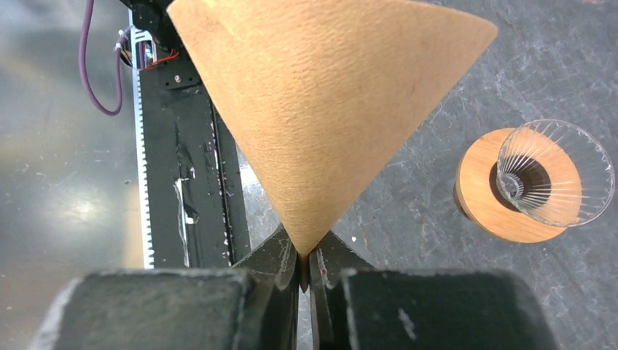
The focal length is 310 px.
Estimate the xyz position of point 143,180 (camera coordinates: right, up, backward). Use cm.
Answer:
(-25.7, -0.7, -49.0)

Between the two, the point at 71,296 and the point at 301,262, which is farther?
the point at 301,262

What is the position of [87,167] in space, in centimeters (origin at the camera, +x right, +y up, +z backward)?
(-35.5, 1.4, -50.1)

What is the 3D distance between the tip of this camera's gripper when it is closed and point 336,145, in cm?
7.4

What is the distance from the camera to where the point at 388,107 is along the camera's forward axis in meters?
0.080

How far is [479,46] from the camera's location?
87mm

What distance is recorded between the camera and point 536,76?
0.497 m

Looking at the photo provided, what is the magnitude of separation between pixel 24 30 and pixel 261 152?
746 millimetres

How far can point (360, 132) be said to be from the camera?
81mm

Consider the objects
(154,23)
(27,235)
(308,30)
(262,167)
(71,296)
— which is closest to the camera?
(71,296)

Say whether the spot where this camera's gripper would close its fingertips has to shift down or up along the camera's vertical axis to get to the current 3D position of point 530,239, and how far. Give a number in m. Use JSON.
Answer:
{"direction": "down", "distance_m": 0.045}

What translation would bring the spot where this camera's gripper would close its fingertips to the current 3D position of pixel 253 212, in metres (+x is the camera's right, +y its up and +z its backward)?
(-0.080, -0.038, -0.323)

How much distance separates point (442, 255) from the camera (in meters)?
0.445

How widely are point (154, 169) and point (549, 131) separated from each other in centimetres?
50.9

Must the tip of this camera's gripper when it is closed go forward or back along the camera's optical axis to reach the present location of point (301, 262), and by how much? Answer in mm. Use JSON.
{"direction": "back", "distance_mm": 47}

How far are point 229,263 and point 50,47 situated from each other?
0.511 m

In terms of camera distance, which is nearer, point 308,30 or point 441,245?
point 308,30

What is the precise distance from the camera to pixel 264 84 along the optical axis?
74mm

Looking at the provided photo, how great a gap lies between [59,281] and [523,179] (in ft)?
2.070

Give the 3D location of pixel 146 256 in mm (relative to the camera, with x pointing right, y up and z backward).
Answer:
(-239, -120, -463)

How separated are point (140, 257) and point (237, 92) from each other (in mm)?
469

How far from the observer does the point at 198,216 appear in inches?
18.68

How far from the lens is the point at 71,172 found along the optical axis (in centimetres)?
50.0

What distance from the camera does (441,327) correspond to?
3.1 centimetres

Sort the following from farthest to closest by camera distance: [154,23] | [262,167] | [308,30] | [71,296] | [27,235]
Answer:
[27,235], [154,23], [262,167], [308,30], [71,296]

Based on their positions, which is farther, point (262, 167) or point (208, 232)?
point (208, 232)

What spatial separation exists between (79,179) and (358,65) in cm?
57.0
